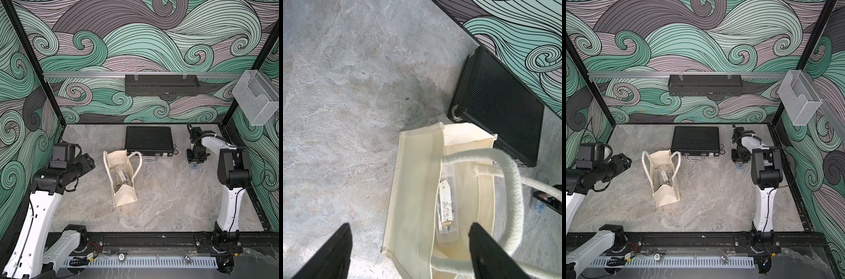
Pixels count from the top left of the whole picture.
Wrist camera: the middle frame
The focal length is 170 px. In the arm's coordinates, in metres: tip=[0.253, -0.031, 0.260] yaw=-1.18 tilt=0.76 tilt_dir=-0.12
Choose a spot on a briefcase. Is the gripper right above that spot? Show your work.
Briefcase: at (498, 106)
Where the gripper would land: (355, 184)
Error right in the picture ≈ 0.357 m
Error up in the picture ≈ 0.181 m
Picture right, in the arm's axes = (cos(yaw), sin(yaw)) = (cos(-1.18), sin(-1.18)) = (0.381, -0.925)
Picture up, in the arm's axes = (-sin(yaw), cos(yaw)) = (0.925, 0.381)
Move = error right · picture right + error up · picture up = 0.357 · (0.381, -0.925) + 0.181 · (0.925, 0.381) = (0.303, -0.261) m
Goal = tip + move = (0.253, -0.031) + (0.303, -0.261) = (0.556, -0.292) m
Distance to move = √(0.303² + (-0.261)²) = 0.400 m
Lined up (within 0.02 m)? 0.400 ≥ 0.02, so no
